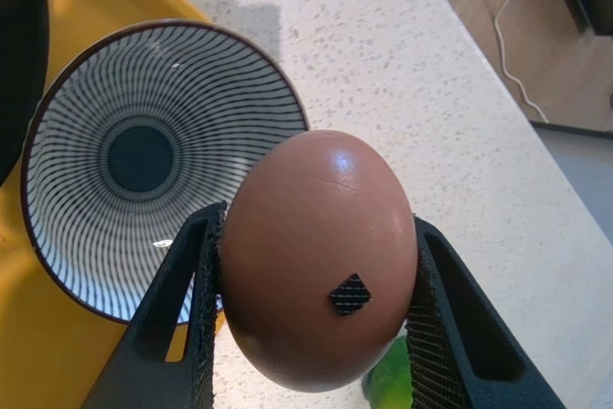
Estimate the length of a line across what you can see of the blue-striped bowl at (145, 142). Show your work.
Real size ≈ 10.5 cm
Opposite edges: (39, 257), (242, 38)
Size in pixels = √((242 - 39)² + (257 - 38)²) = 299 px
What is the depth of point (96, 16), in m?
0.188
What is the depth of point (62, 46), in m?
0.187
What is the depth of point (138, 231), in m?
0.208
